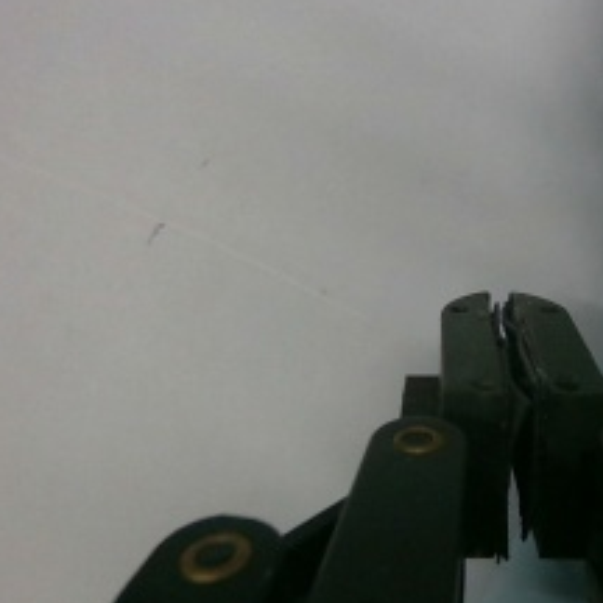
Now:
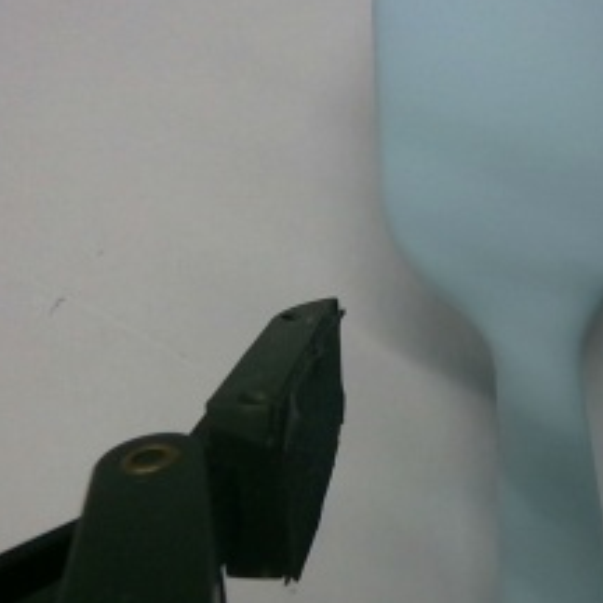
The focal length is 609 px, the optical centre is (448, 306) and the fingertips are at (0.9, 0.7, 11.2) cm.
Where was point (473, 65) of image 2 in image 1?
out of view
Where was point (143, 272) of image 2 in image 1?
[263, 185]
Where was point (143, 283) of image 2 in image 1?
[264, 200]
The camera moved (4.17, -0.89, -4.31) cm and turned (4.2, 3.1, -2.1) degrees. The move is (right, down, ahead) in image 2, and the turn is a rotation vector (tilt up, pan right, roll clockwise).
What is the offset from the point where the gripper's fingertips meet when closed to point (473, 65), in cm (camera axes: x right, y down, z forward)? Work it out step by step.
Match in image 1: out of view, so can't triangulate
Depth by eye ~ 13.7 cm
Right of the camera = (x - centre x) * depth / focal length = (473 - 448) * 13.7 / 609 = 0.6 cm
Down from the camera = (y - centre y) * depth / focal length = (65 - 306) * 13.7 / 609 = -5.4 cm
Offset = (right, down, depth) - fingertips = (0.6, -5.4, 13.7) - (0.9, 0.7, 11.2) = (-0.3, -6.1, 2.5) cm
Between the fingers? no
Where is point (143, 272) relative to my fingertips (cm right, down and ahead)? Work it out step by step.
Match in image 1: (263, 185)
Lens distortion: small
Without the rotation = (263, 185) rotated by (-4.2, -3.1, 2.1) degrees = (233, 222)
Shift in x = 233 - 143 = 90 px
Pixels from centre = 233 - 448 = -215 px
Depth = (focal length * move right - pixels from centre * move ahead) / shift = (609 * 4.17 - (-215) * (-4.31)) / 90 = (2539.53 - 926.65) / 90 = 1612.88 / 90 = 17.9 cm
Right of the camera = (x - centre x) * depth / focal length = (143 - 448) * 17.9 / 609 = -9.0 cm
Down from the camera = (y - centre y) * depth / focal length = (272 - 306) * 17.9 / 609 = -1.0 cm
Offset = (right, down, depth) - fingertips = (-9.0, -1.0, 17.9) - (0.9, 0.7, 11.2) = (-9.9, -1.7, 6.7) cm
Between the fingers? no
